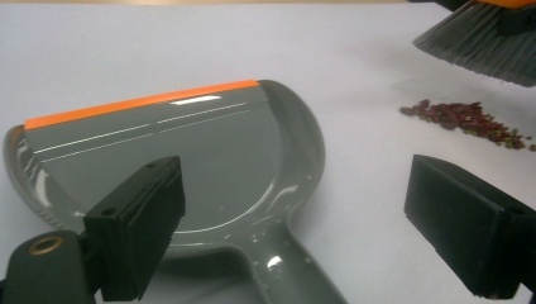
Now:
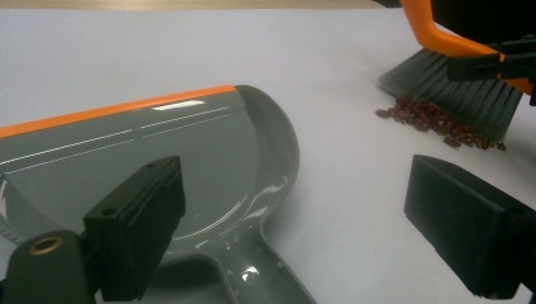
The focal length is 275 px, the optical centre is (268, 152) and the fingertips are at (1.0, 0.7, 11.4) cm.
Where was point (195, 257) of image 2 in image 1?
[222, 248]
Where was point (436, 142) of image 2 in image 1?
[462, 141]
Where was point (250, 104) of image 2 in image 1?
[273, 99]
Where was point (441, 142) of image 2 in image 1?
[468, 141]
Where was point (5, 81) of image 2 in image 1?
[37, 74]
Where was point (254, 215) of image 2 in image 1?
[282, 209]
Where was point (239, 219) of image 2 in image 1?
[265, 213]
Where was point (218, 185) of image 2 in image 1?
[240, 180]
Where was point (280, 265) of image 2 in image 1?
[308, 260]
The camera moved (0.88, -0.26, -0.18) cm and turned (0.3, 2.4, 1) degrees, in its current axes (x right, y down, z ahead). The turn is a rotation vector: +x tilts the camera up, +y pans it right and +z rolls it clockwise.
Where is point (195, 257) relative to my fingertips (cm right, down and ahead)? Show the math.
Match in image 1: (222, 248)
Lens distortion: small
With the camera's turn undone = (222, 248) rotated by (-0.3, -2.4, -1) degrees = (212, 251)
Disparity in x = 212 - 195 = 17 px
Pixels from centre = 212 - 268 = -56 px
Depth = (focal length × move right - pixels from centre × move ahead) / disparity = (275 × 0.88 - (-56) × (-0.18)) / 17 = (242 - 10.08) / 17 = 231.92 / 17 = 13.6 cm
Right of the camera = (x - centre x) × depth / focal length = (195 - 268) × 13.6 / 275 = -3.6 cm
Down from the camera = (y - centre y) × depth / focal length = (257 - 152) × 13.6 / 275 = 5.2 cm
Offset = (right, down, depth) - fingertips = (-3.6, 5.2, 13.6) - (1.0, 0.7, 11.4) = (-4.6, 4.5, 2.2) cm
Is that point where the fingertips would close? no
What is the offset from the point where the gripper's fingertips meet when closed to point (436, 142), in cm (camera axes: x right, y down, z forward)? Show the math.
Match in image 1: (462, 141)
Lens distortion: small
With the camera's turn undone = (462, 141) rotated by (-0.3, -2.4, -1) degrees = (445, 140)
Disparity in x = 445 - 436 = 9 px, too small to triangulate
Estimated depth ≈ 27.8 cm
Right of the camera ≈ 17.2 cm
Down from the camera ≈ -1.0 cm
Offset = (right, down, depth) - fingertips = (17.2, -1.0, 27.8) - (1.0, 0.7, 11.4) = (16.2, -1.7, 16.4) cm
Is that point where the fingertips would close? no
